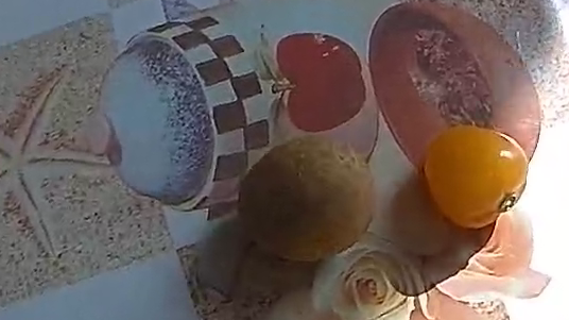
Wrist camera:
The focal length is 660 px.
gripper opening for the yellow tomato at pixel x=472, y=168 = 2 centimetres
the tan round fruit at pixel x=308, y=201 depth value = 12 centimetres
